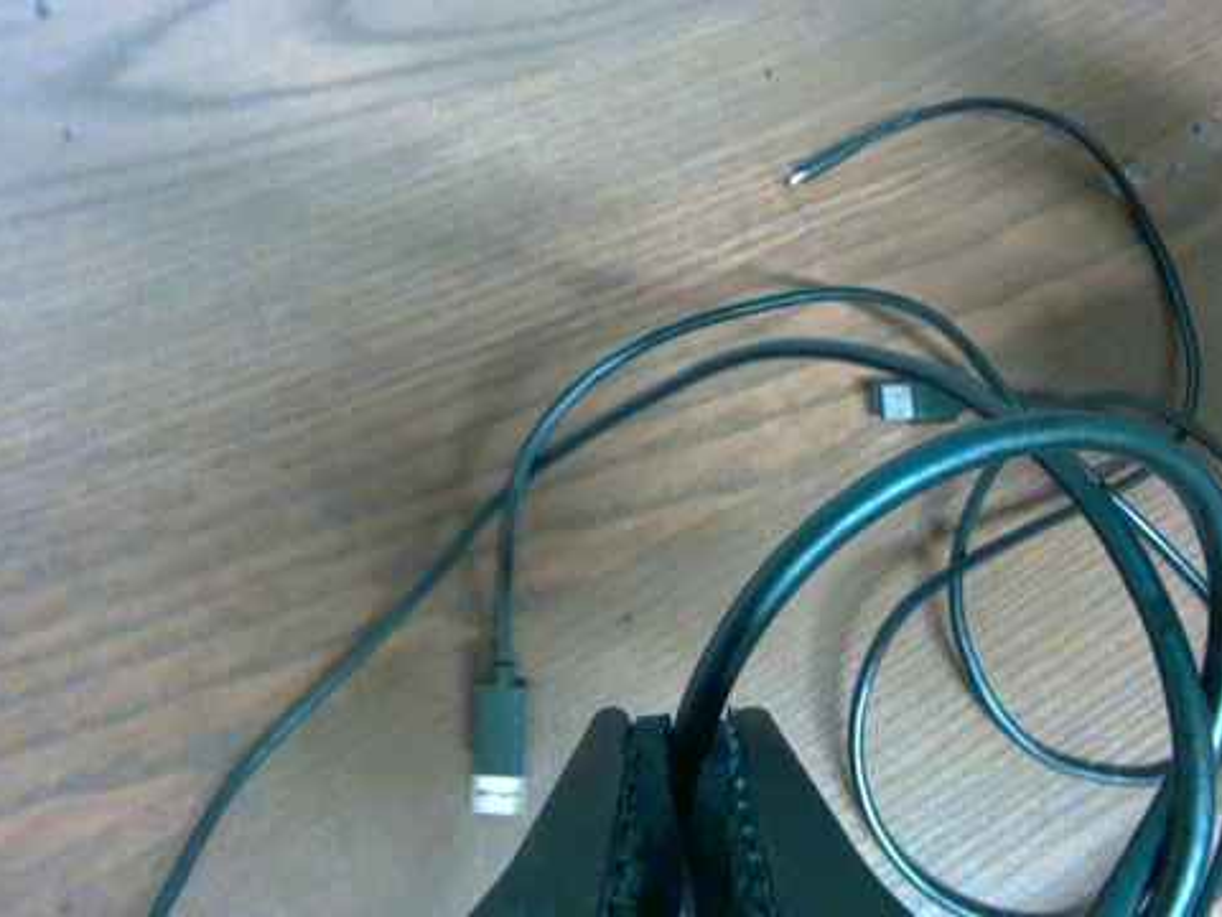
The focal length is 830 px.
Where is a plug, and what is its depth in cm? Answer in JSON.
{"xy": [500, 701], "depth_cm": 24.2}
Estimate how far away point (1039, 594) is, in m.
0.277
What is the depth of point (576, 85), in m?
0.326
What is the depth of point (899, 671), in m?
0.263
